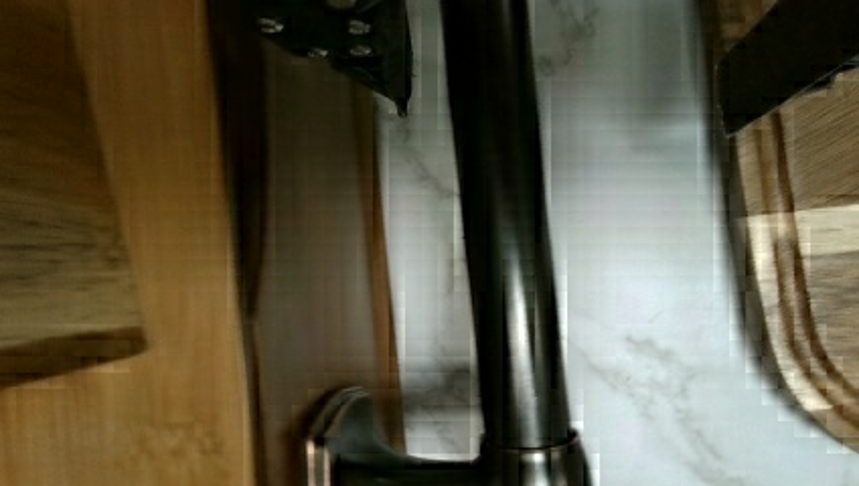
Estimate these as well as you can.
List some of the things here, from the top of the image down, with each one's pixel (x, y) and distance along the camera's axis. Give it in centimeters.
1. wooden cutting board: [795, 171], 20.2 cm
2. wooden board: [67, 294], 9.4 cm
3. wooden board: [175, 412], 11.0 cm
4. black metal faucet: [527, 438], 14.5 cm

